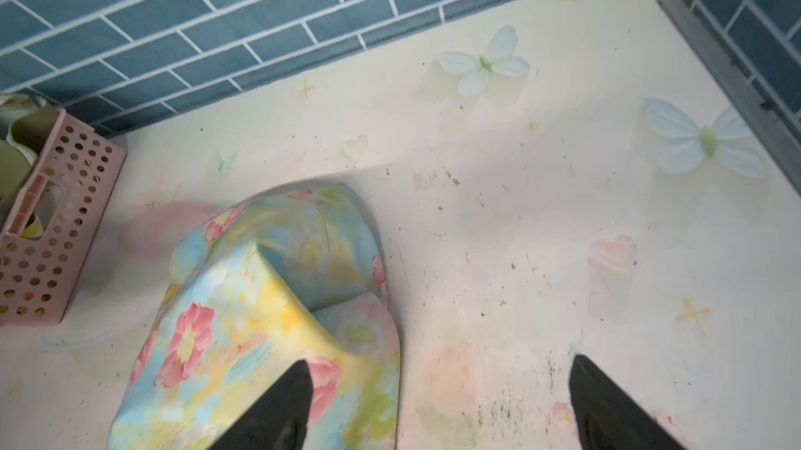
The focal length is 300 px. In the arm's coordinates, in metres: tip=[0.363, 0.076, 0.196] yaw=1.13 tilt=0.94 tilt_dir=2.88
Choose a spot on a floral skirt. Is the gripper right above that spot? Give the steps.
Floral skirt: pixel (259, 314)
Where the gripper would land: (485, 363)
Gap right in the picture ≈ -0.132 m
Gap up in the picture ≈ 0.029 m
Picture right, in the arm's axes = (cos(yaw), sin(yaw)) = (cos(1.13), sin(1.13)) = (0.427, 0.904)
Picture up, in the arm's axes = (-sin(yaw), cos(yaw)) = (-0.904, 0.427)
Move = gap right × picture right + gap up × picture up = -0.132 × (0.427, 0.904) + 0.029 × (-0.904, 0.427) = (-0.083, -0.107) m
Goal = tip + move = (0.363, 0.076) + (-0.083, -0.107) = (0.280, -0.031) m
Distance to move = √((-0.083)² + (-0.107)²) = 0.135 m
Lined up (within 0.02 m)? 0.135 ≥ 0.02, so no
